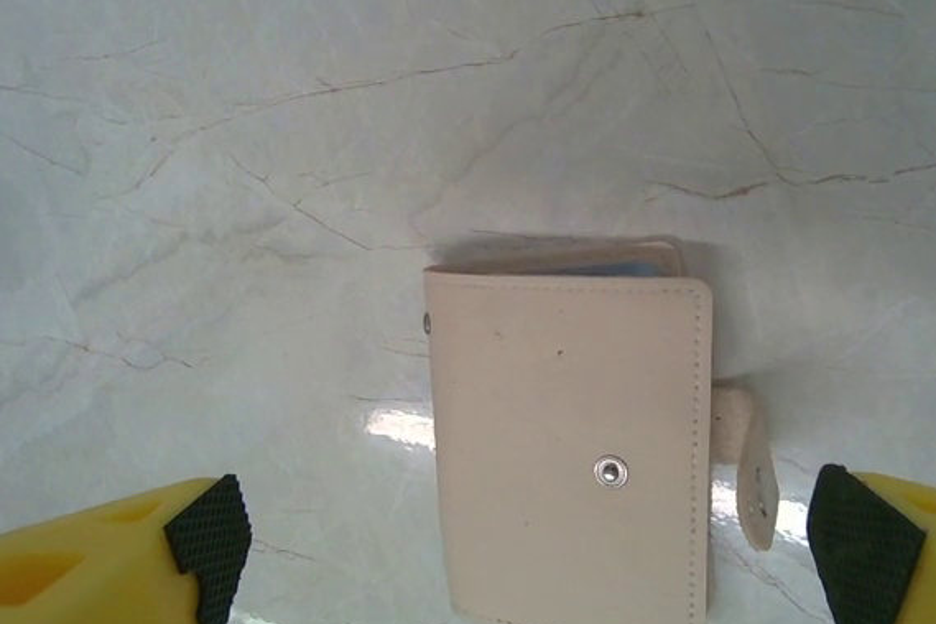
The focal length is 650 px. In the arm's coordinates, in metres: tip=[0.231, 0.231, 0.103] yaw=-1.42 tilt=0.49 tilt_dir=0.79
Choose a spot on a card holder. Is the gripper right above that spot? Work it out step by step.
Card holder: at (579, 410)
Spot straight below the gripper: (620, 380)
Error right in the image ~ -0.012 m
Error up in the image ~ -0.009 m
Image right, in the arm's axes = (cos(yaw), sin(yaw)) = (cos(-1.42), sin(-1.42)) = (0.150, -0.989)
Image up, in the arm's axes = (-sin(yaw), cos(yaw)) = (0.989, 0.150)
Move = error right * image right + error up * image up = -0.012 * (0.150, -0.989) + (-0.009) * (0.989, 0.150) = (-0.011, 0.011) m
Target = tip + move = (0.231, 0.231) + (-0.011, 0.011) = (0.220, 0.242) m
Length of the move = sqrt((-0.011)**2 + 0.011**2) = 0.016 m
Lined up (within 0.02 m)? 0.016 < 0.02, so yes
